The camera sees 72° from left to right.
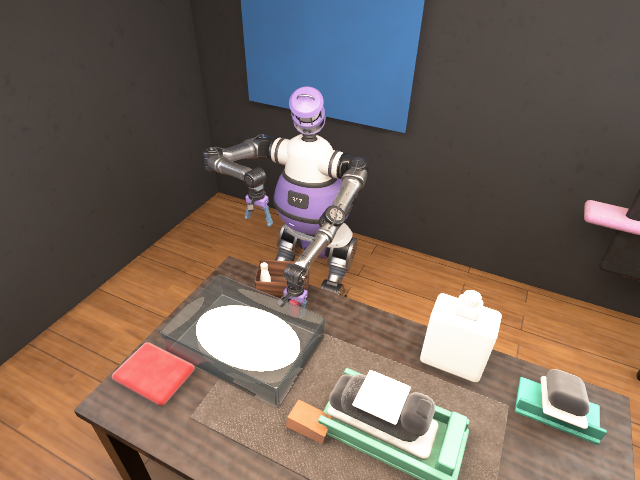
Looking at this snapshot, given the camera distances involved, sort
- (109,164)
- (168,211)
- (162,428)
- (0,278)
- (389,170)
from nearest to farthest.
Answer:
1. (162,428)
2. (0,278)
3. (109,164)
4. (389,170)
5. (168,211)

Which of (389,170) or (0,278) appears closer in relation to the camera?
(0,278)

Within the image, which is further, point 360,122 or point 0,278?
point 360,122

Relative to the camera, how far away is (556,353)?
263.3cm

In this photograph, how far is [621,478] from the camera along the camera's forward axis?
4.422 feet

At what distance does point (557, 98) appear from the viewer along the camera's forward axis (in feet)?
7.768

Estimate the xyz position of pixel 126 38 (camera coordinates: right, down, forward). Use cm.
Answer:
(-115.1, -119.8, 264.0)

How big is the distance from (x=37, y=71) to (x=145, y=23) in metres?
0.783

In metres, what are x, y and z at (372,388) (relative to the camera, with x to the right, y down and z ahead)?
(0.164, 0.465, 1.389)

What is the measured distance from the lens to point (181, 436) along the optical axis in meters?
1.428

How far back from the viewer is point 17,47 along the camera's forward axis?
6.915ft

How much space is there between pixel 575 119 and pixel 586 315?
1.286 m

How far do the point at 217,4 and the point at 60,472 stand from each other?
282.7cm

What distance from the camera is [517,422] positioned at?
58.46 inches

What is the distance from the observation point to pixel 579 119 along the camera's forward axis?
237.7cm

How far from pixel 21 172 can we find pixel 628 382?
3471 millimetres

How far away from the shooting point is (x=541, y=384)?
1553 millimetres

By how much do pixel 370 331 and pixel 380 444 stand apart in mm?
510

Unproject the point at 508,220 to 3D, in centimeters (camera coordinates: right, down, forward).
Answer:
(122.5, -12.7, 288.3)

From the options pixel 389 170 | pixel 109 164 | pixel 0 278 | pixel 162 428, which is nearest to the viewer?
pixel 162 428

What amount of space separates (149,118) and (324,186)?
5.053 ft

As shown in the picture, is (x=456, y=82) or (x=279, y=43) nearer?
(x=456, y=82)

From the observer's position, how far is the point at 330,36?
8.644 feet
